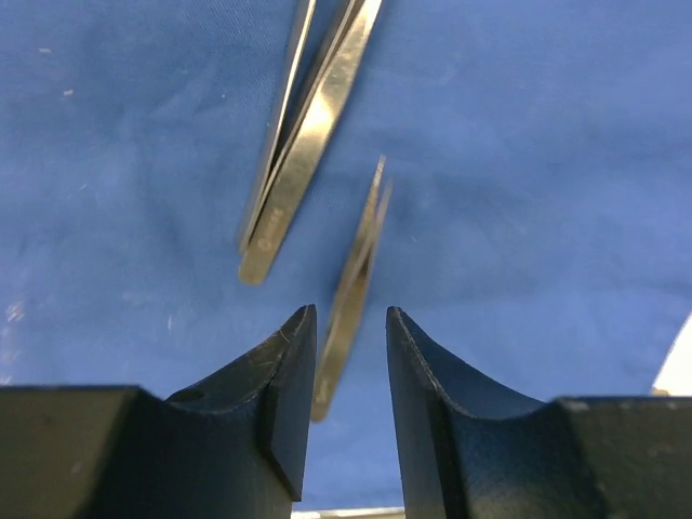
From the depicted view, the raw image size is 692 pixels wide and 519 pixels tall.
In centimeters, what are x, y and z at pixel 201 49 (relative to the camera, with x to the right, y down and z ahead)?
(-4.0, -5.7, 11.1)

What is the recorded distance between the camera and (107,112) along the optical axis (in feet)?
0.385

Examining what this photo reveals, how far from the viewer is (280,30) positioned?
0.111 m

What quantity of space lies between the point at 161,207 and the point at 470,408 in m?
0.116

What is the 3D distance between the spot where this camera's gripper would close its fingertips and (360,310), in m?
0.022

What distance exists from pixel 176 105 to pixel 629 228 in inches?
6.56

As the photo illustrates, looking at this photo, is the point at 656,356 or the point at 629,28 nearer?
the point at 629,28

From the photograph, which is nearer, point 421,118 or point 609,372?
point 421,118

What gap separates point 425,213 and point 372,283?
35 millimetres

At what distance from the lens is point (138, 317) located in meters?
0.160

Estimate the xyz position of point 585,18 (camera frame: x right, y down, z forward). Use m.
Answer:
(0.066, -0.071, 0.120)

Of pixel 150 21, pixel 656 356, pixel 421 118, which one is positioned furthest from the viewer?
pixel 656 356

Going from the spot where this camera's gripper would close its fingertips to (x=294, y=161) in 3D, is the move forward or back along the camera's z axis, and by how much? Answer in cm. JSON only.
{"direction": "back", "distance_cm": 1.8}

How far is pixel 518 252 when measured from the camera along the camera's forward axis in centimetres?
16.5

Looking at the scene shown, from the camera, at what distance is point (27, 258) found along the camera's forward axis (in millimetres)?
141

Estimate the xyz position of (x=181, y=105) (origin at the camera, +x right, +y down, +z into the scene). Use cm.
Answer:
(-4.9, -4.5, 11.8)

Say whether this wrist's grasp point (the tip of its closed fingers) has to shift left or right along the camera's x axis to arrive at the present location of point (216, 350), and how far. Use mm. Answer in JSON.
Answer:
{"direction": "left", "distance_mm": 55}

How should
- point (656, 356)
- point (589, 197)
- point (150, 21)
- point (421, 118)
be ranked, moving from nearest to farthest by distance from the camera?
point (150, 21) → point (421, 118) → point (589, 197) → point (656, 356)

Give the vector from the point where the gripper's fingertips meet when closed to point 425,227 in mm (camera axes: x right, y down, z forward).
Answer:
(27, -32, 4)

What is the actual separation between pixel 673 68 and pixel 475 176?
67 mm

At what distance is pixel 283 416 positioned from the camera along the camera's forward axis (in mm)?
81

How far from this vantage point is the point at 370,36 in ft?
0.378

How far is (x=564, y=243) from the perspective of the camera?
0.165 metres

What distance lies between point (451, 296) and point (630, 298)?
8.3cm

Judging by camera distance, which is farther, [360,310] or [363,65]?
[360,310]

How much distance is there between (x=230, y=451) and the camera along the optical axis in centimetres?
5.3

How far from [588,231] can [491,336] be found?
5.9cm
